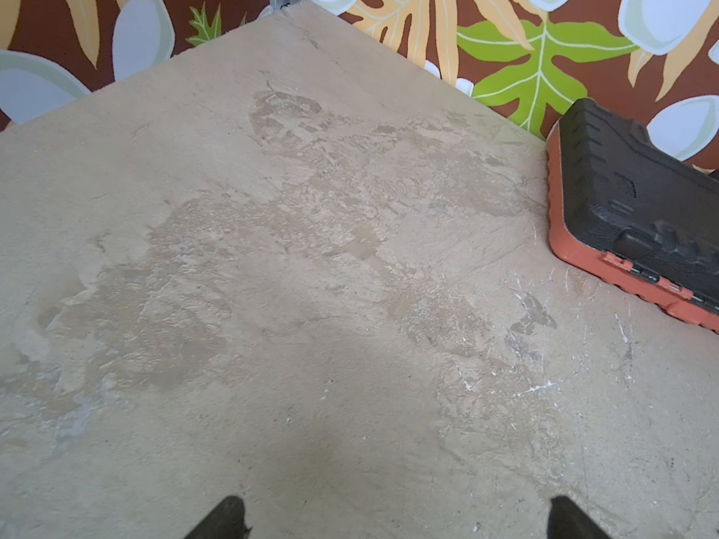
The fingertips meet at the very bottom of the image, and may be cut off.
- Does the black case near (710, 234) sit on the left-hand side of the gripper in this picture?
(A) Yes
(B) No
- (B)
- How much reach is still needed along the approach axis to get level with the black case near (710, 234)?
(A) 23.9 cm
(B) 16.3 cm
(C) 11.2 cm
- (A)
